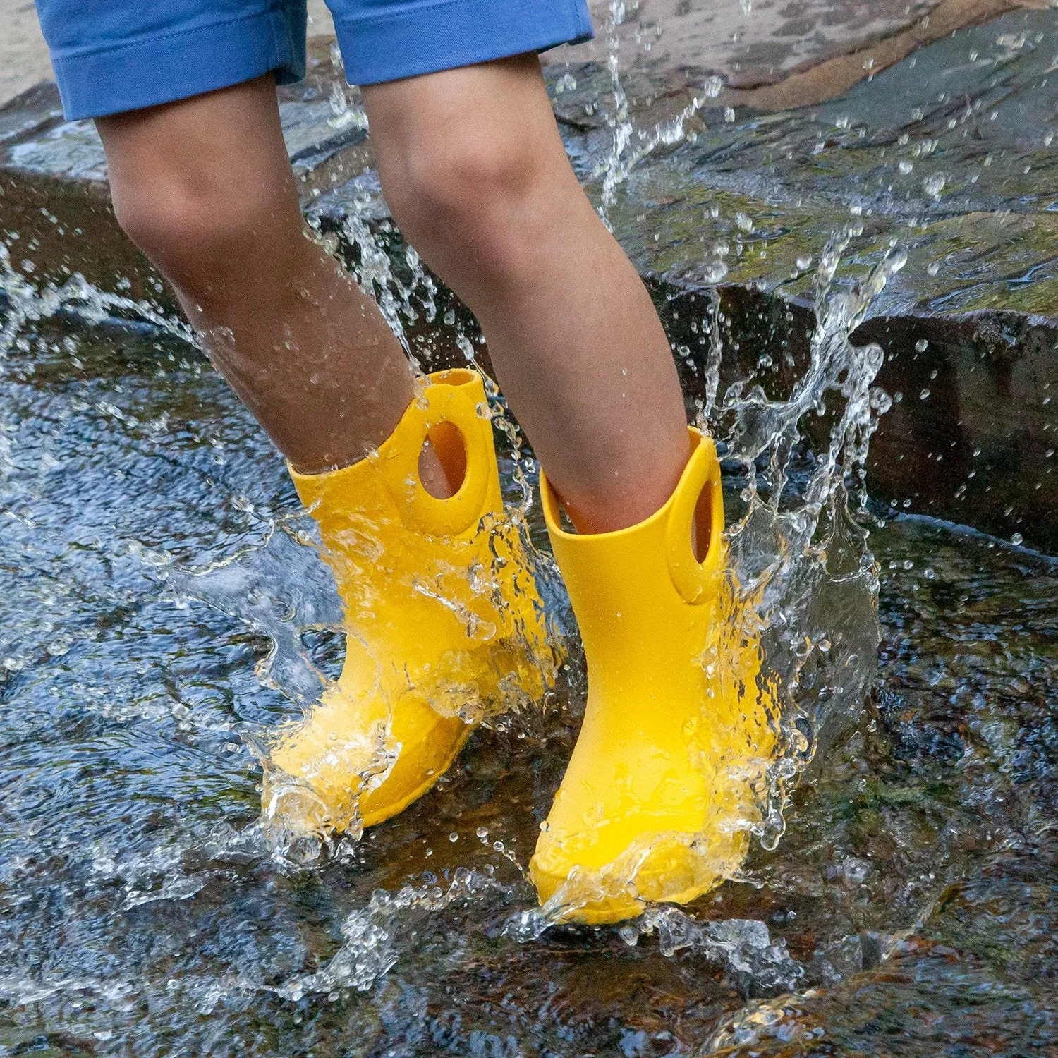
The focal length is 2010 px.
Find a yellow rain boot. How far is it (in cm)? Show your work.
Location: (656, 713)
Opposite edges: (639, 912), (694, 429)
Size in pixels = √((694 − 639)² + (912 − 429)²) = 486 px
True size ≈ 22.0 cm
Depth = focal length × true size ÷ size in pixels = 2010 × 22.0 ÷ 486 = 91.0 cm
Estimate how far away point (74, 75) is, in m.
0.860
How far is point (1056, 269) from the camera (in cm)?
111.0
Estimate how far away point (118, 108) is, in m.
0.855
